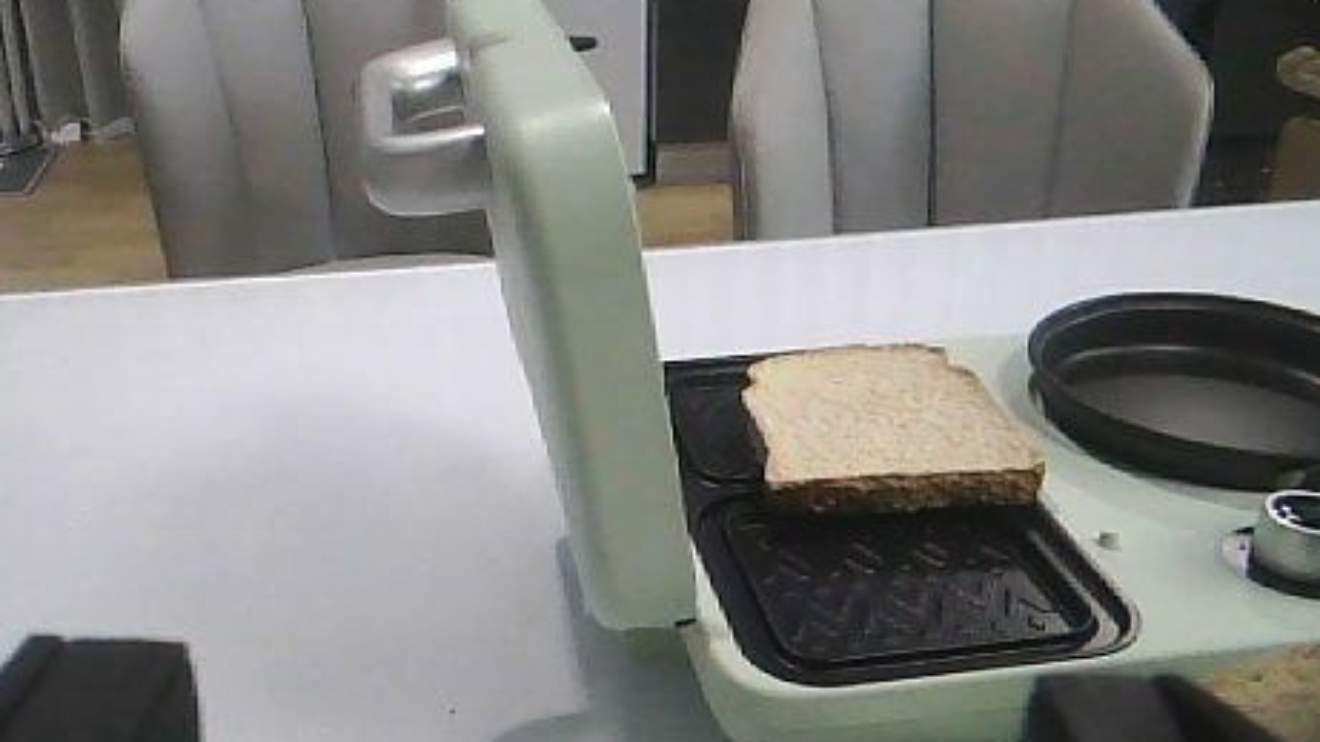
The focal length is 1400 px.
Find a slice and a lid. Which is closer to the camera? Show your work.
Slice: at (869, 428), depth ≈ 57.1 cm
Lid: at (565, 219), depth ≈ 35.5 cm
Compare the depths: 35.5 < 57.1
Closer to the camera: lid
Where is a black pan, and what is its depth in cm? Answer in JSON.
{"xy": [1181, 385], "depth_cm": 64.4}
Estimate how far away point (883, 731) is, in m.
0.448
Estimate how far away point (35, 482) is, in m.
0.682
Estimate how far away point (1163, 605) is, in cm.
47.9
